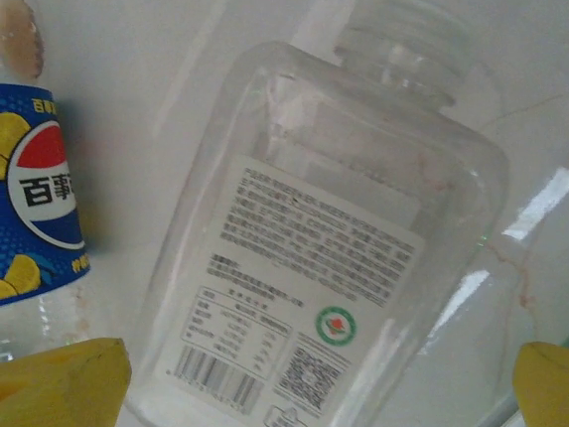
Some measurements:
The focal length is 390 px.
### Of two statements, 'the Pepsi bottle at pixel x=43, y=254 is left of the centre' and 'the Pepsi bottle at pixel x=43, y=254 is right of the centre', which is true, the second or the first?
the first

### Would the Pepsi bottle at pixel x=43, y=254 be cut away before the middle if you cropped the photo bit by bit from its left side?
yes

